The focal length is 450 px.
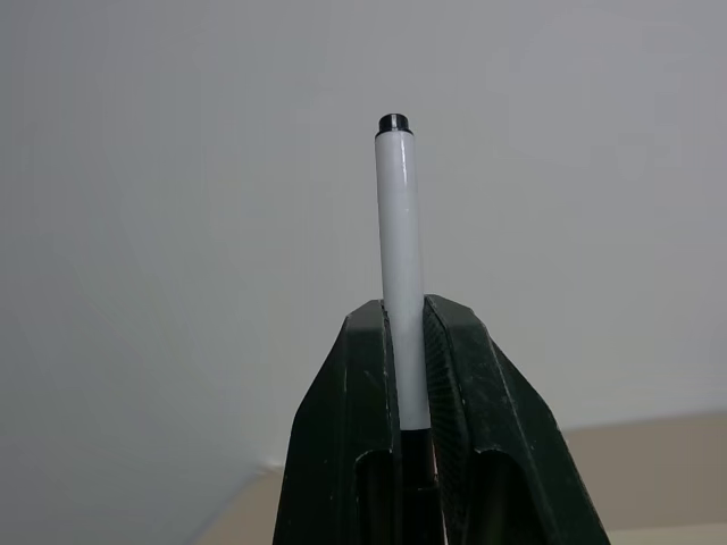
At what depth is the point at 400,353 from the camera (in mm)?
87

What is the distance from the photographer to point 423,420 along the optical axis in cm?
8.1

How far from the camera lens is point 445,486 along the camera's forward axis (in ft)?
0.227

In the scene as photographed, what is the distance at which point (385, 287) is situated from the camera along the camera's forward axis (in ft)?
0.311

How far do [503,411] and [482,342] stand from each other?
1.3cm

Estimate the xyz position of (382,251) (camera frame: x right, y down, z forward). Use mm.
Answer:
(4, -5, 98)

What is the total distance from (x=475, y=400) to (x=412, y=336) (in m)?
0.027

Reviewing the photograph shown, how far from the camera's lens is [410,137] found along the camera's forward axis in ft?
0.325

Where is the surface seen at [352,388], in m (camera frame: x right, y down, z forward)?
(-0.002, 0.016, 0.066)

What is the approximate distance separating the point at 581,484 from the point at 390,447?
25 mm

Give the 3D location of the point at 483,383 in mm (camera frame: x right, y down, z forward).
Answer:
(17, 16, 65)

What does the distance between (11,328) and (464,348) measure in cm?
92.2

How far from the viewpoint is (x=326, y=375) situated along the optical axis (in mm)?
70

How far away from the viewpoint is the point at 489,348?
71 mm

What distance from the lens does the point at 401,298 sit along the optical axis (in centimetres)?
9.2

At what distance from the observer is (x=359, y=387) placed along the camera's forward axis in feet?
0.215
